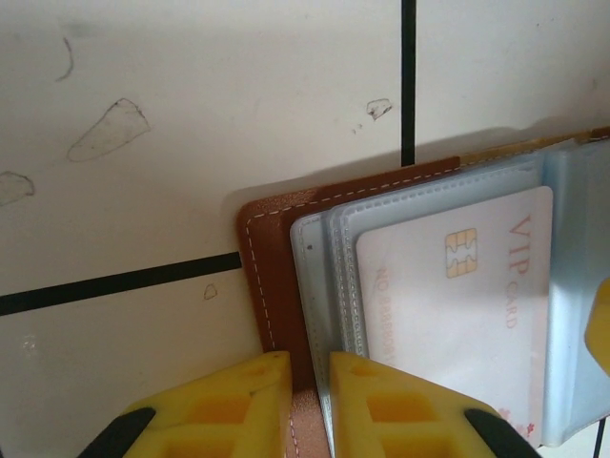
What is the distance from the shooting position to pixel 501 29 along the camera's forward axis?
0.093 m

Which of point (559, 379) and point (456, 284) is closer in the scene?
point (456, 284)

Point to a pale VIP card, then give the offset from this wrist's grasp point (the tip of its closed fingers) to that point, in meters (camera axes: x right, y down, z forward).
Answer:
(448, 320), offset (0.036, -0.011, 0.002)

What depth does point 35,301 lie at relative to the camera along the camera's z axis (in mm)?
72

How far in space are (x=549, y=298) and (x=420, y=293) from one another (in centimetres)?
4.7

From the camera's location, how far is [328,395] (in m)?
0.096

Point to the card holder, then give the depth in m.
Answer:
[274,250], 0.084 m

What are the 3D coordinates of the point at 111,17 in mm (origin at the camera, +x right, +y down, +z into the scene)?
(-33, -37, 65)

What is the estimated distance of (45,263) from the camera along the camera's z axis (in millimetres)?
71

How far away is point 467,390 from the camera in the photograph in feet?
0.345

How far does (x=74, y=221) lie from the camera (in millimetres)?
71

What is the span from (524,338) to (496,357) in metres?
0.011

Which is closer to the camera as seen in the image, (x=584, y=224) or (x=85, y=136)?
(x=85, y=136)

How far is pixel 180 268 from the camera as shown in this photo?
0.080m

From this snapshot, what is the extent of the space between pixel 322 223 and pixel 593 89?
94mm

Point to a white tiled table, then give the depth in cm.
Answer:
[191,114], 7.3 cm

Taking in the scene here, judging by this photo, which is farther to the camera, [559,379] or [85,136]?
[559,379]

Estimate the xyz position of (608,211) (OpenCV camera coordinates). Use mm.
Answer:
(91, -6, 111)

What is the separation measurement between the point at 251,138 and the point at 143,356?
53mm

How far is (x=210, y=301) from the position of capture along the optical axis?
85mm
